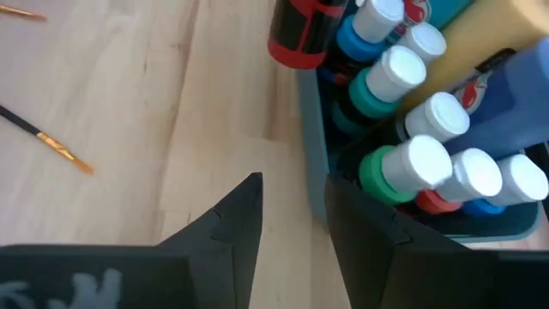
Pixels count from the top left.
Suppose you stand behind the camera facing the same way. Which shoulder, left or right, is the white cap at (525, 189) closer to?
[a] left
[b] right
b

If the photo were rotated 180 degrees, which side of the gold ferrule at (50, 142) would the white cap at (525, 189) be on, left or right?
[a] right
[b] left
b

